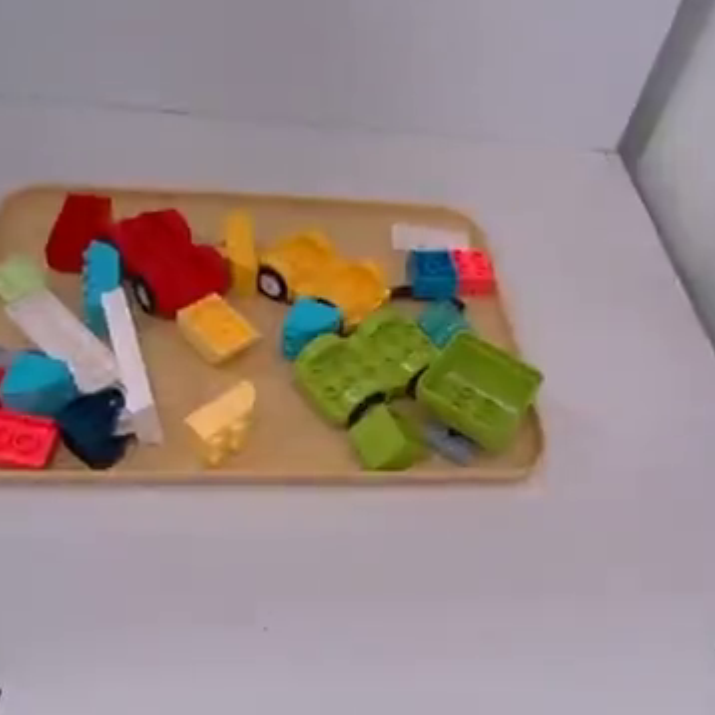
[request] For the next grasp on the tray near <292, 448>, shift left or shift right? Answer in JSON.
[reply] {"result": "left"}
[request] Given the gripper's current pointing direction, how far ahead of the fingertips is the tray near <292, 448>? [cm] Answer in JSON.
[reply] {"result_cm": 34.3}
